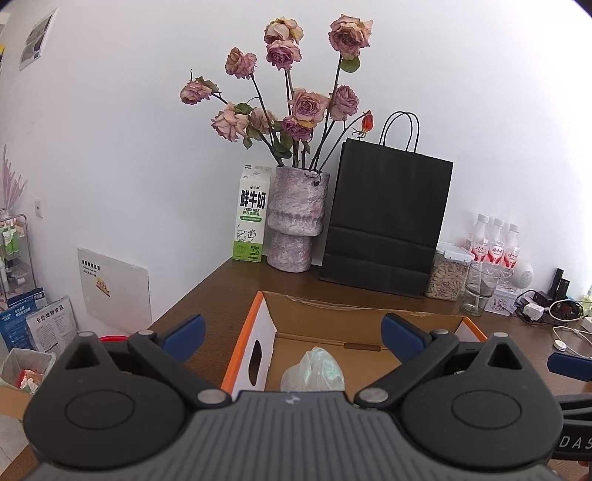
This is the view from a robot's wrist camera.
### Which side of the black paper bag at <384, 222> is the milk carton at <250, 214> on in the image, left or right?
Left.

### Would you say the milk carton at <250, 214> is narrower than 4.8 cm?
No.

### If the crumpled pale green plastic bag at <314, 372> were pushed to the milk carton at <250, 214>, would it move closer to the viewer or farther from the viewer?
Farther.

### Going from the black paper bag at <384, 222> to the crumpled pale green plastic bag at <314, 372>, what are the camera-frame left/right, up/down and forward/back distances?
Left by 18.2 cm, down by 18.3 cm, back by 33.2 cm.

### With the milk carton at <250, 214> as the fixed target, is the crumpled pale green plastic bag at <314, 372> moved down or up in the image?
Up.

